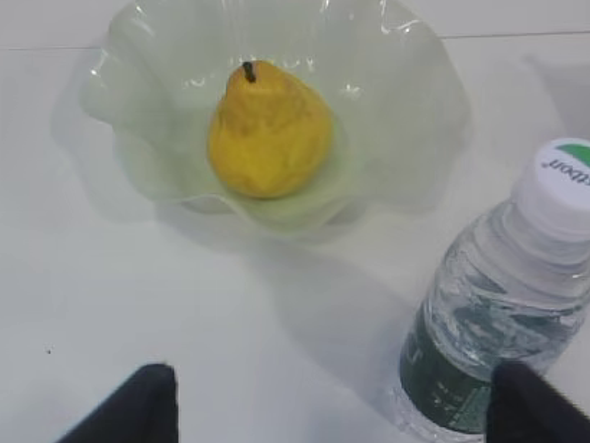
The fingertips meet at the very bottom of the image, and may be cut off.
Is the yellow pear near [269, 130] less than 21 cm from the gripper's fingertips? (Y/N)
N
